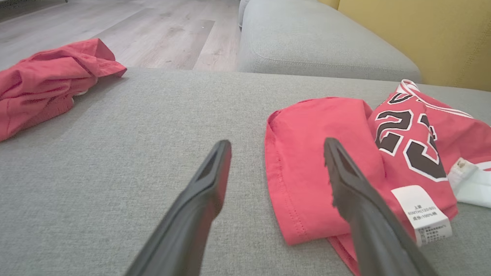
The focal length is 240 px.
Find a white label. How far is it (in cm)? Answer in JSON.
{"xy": [430, 221], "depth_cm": 16.7}
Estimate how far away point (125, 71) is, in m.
0.397
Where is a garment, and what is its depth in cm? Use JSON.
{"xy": [25, 94], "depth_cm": 24.1}
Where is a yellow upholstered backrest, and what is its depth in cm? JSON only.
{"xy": [475, 11], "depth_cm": 63.0}
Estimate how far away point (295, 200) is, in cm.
20.5
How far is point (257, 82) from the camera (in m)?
0.419
